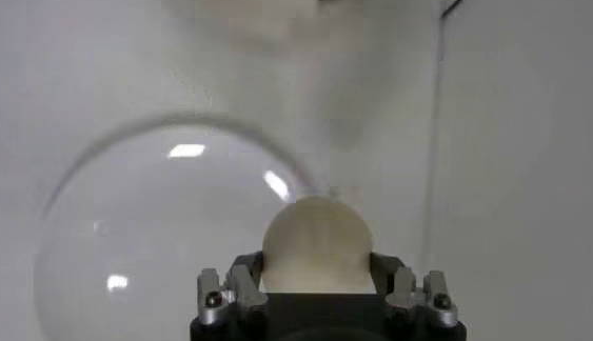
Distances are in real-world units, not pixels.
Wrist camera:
[request] distance between pixel column 502, row 6 and pixel column 546, row 83?
[reply] Close to 140 millimetres.
[request] Which is closer to where the photo was taken from, pixel column 373, row 69 or pixel column 546, row 83?
[reply] It's pixel column 546, row 83.
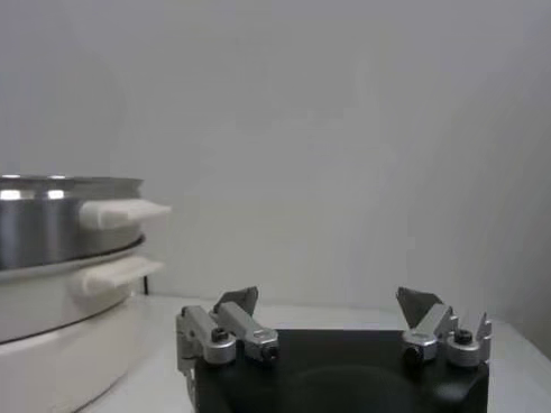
[request] distance between pixel column 391, row 211 and pixel column 108, row 328?
[reply] Close to 449 millimetres.
[request] Which is closer to where the photo was taken from, pixel column 101, row 239 or pixel column 550, row 303?
[reply] It's pixel column 101, row 239.
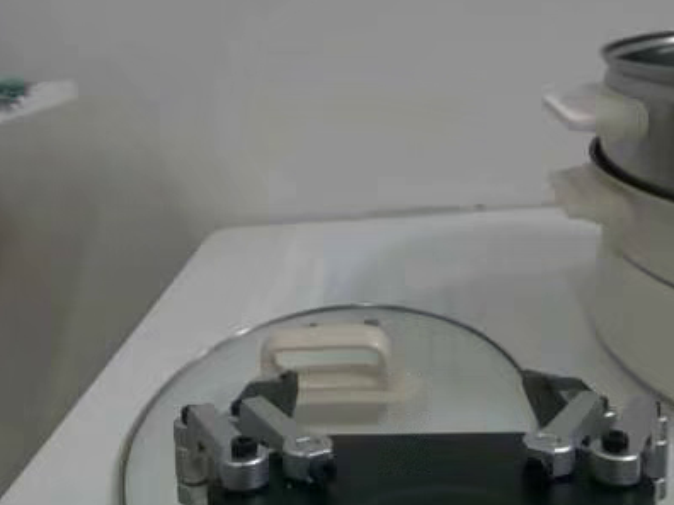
[request] distance between pixel column 307, row 22 and pixel column 75, row 488?
[reply] Close to 520 millimetres.
[request] Which is closer to where the photo was taken from, pixel column 154, row 184 or pixel column 75, row 488?
[reply] It's pixel column 75, row 488.
